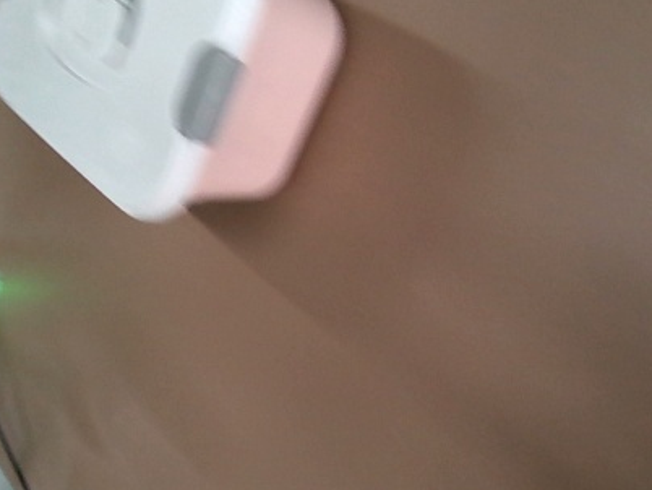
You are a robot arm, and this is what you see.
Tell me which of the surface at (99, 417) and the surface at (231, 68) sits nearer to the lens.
the surface at (231, 68)
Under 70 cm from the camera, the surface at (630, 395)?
yes
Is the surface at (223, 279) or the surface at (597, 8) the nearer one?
the surface at (597, 8)
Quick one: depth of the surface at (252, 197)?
roughly 62.2 cm
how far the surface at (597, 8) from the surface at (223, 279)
roughly 41.2 cm
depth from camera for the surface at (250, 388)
roughly 62.9 cm
